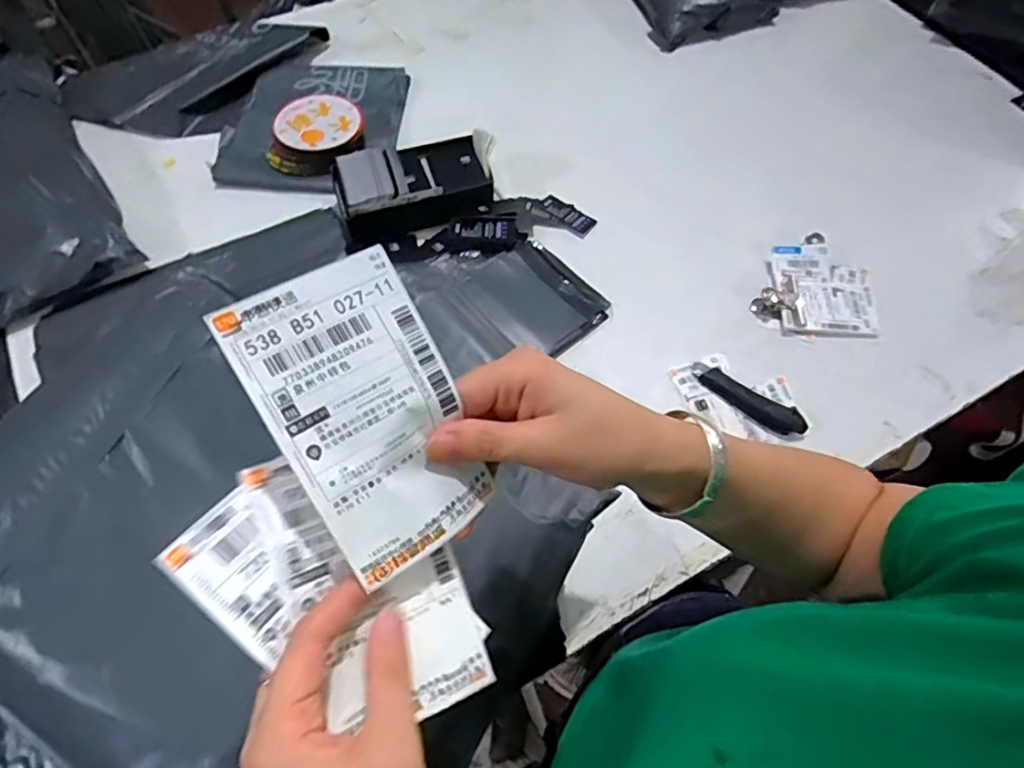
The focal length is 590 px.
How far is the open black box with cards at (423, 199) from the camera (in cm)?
84.6
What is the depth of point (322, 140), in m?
0.89
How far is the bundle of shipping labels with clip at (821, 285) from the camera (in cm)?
80.6
